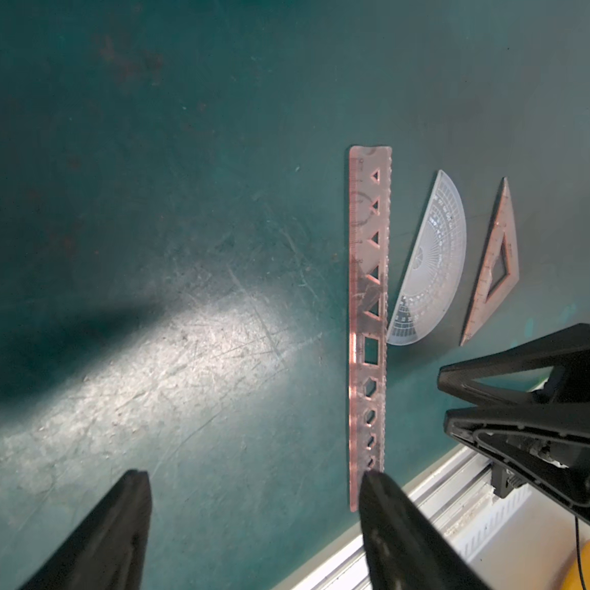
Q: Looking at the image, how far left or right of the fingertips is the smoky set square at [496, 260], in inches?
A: right by 7.2 in
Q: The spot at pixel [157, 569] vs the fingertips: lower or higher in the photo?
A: lower
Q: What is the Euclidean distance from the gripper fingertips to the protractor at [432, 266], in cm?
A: 18.6 cm
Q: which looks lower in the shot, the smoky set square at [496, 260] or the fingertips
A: the fingertips
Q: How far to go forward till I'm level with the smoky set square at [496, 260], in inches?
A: 7.4 in
